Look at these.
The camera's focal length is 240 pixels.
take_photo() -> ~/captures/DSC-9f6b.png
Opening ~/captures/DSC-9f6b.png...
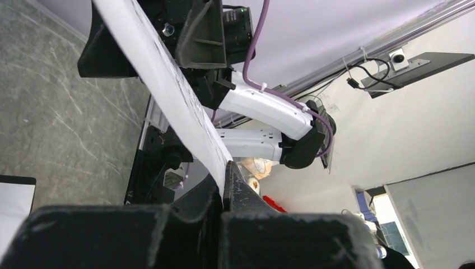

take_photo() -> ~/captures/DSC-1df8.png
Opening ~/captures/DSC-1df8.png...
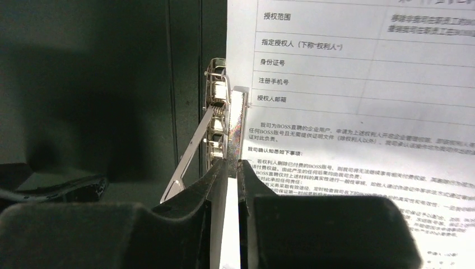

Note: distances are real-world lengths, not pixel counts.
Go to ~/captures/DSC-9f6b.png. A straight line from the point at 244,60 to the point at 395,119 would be 135.4 centimetres long.
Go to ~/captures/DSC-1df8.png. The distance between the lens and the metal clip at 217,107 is 16.3 centimetres.
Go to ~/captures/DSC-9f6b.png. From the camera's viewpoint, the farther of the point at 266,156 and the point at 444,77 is the point at 444,77.
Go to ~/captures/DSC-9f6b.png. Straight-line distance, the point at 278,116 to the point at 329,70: 38.5 centimetres.
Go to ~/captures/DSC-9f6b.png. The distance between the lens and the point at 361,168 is 199.0 centimetres.
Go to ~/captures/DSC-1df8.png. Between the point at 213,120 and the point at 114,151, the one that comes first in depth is the point at 213,120.
